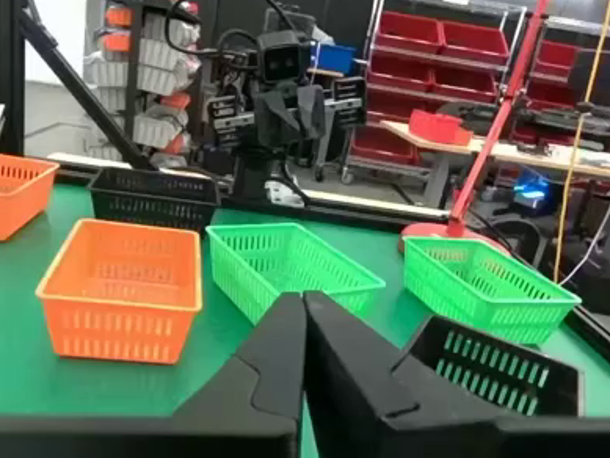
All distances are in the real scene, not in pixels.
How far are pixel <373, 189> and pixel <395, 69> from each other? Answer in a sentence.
I'd say 0.887 m.
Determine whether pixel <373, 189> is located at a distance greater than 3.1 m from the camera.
Yep.
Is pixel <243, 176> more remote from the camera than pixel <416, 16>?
Nope.
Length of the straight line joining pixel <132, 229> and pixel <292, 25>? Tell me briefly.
Best guess: 0.289 m.
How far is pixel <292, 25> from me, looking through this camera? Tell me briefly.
0.561 m, roughly.
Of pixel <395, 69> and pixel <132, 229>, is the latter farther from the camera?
Nope.
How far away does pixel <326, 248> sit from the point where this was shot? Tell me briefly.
0.496 m, roughly.
